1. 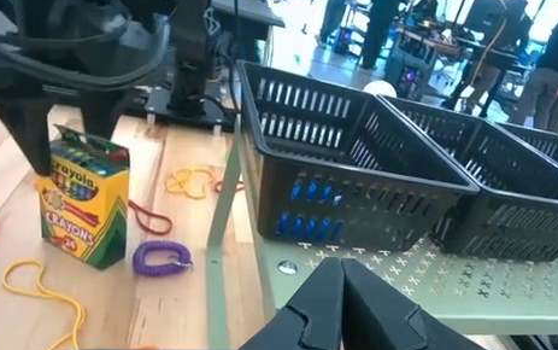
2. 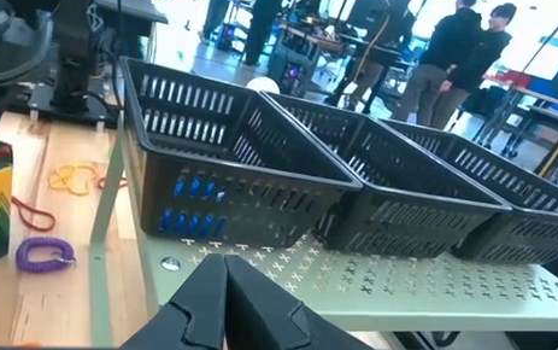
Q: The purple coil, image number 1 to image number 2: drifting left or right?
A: left
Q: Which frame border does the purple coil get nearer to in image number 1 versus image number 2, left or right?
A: right
